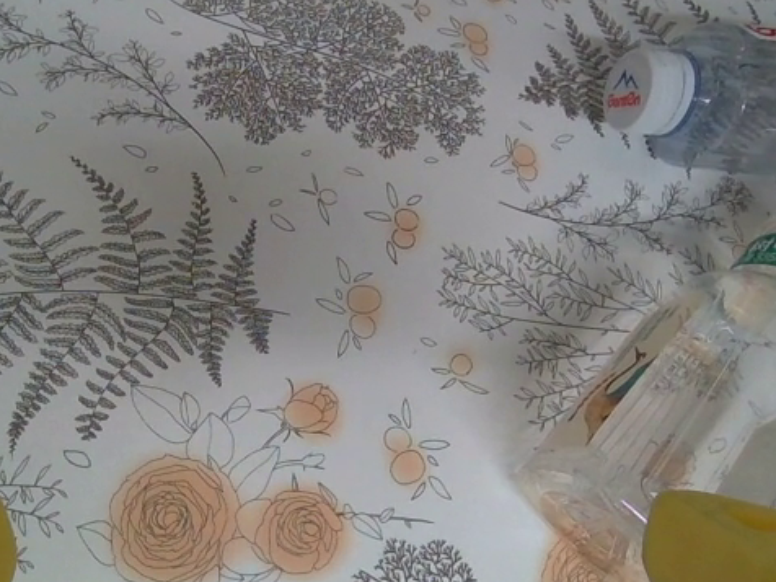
<question>Looking at this image, is the white cap at <648, 95> too wide for a gripper whose fingers open to 2.1 centimetres? (Y/N)</question>
<answer>Y</answer>
<question>Hey, how would you shift the white cap at <648, 95> so it ends up where the white-capped bottle at <736, 98> is? Use the camera's left/right, up/down and forward/back.</question>
<answer>3.0 centimetres to the right, 0.2 centimetres down and 0.4 centimetres back</answer>
